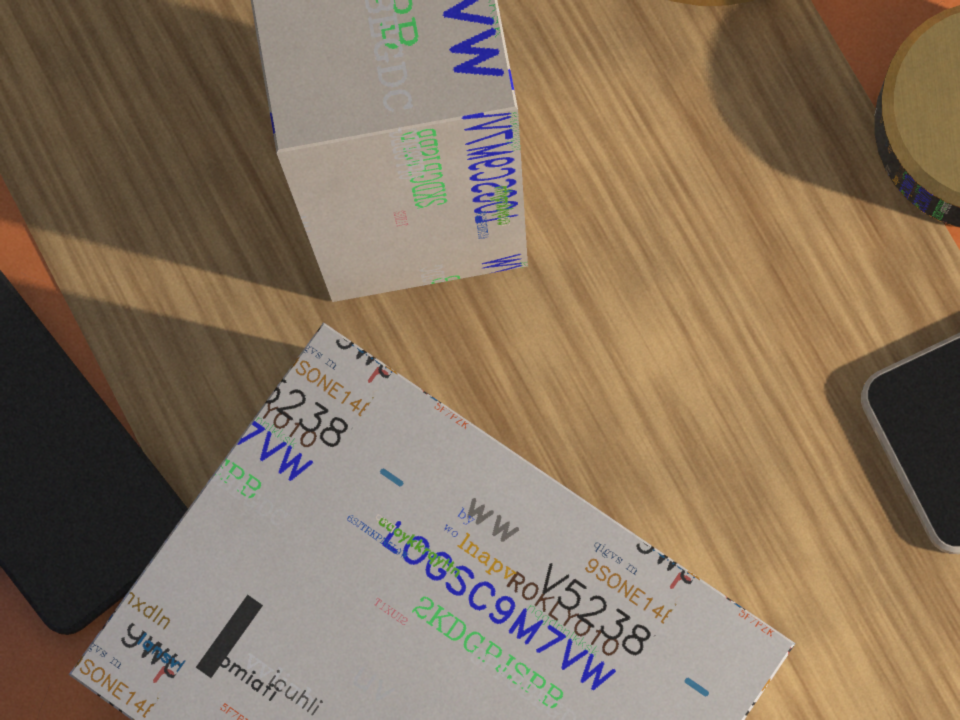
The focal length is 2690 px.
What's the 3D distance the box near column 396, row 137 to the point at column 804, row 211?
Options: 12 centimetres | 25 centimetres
25 centimetres
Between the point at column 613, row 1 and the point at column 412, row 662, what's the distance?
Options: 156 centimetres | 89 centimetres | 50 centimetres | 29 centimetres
29 centimetres
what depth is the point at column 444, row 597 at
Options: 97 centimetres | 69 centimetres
97 centimetres
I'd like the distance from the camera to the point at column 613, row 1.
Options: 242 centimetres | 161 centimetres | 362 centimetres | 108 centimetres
108 centimetres
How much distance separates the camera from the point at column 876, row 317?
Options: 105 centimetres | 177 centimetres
105 centimetres
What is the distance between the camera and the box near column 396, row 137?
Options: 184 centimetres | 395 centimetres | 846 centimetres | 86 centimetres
86 centimetres
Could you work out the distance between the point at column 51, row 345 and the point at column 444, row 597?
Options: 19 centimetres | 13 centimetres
19 centimetres
